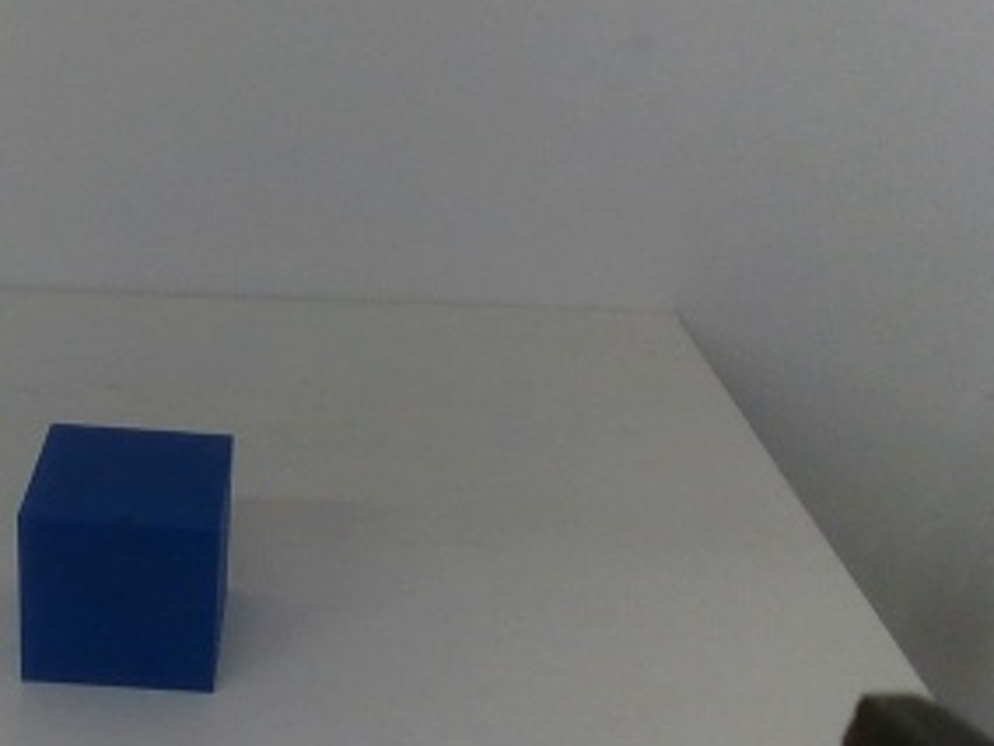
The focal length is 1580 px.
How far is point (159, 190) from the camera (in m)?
0.65
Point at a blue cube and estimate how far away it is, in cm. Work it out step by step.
Position in the image: (120, 520)
Endpoints: (114, 686), (130, 427)
Size in pixels = √((130 − 114)² + (686 − 427)²) = 259 px
Physical size ≈ 7.0 cm
Distance = focal length × physical size / size in pixels = 1580 × 7.0 / 259 = 42.7 cm
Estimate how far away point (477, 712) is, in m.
0.42
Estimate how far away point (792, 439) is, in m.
0.71
